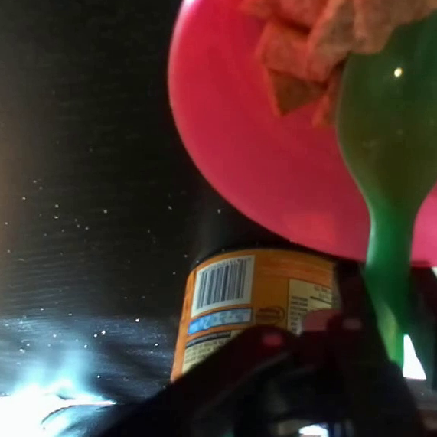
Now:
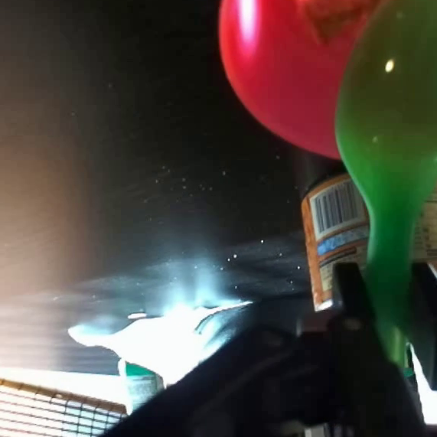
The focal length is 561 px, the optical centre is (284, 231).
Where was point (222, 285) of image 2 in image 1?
[83, 369]
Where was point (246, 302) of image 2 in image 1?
[108, 402]
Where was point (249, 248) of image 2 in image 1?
[122, 325]
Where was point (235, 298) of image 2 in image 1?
[96, 392]
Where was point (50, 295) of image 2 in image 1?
out of view
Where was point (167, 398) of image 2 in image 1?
on the gripper
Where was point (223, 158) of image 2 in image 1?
[110, 190]
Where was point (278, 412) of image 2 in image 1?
on the gripper
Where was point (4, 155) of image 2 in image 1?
out of view
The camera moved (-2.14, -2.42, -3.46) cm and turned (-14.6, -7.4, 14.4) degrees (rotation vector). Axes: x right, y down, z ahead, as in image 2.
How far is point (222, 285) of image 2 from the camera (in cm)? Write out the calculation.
In image 1: (83, 369)
Lens distortion: small
Corrected for the turn = (83, 369) rotated by (14.6, 7.4, -14.4) degrees = (187, 256)
Parallax in x = 187 − 222 = -35 px
Pixels from centre = 187 − 284 = -97 px
Depth = (focal length × move right − pixels from centre × move ahead) ÷ parallax = (561 × (-2.14) − (-97) × (-3.46)) ÷ (-35) = (-1200.54 − 335.62) ÷ (-35) = -1536.16 ÷ (-35) = 43.9 cm
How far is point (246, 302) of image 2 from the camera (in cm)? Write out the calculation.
In image 1: (108, 402)
Lens distortion: small
Corrected for the turn = (108, 402) rotated by (14.6, 7.4, -14.4) degrees = (218, 279)
Parallax in x = 218 − 246 = -28 px
Pixels from centre = 218 − 284 = -66 px
Depth = (focal length × move right − pixels from centre × move ahead) ÷ parallax = (561 × (-2.14) − (-66) × (-3.46)) ÷ (-28) = (-1200.54 − 228.36) ÷ (-28) = -1428.9 ÷ (-28) = 51.0 cm
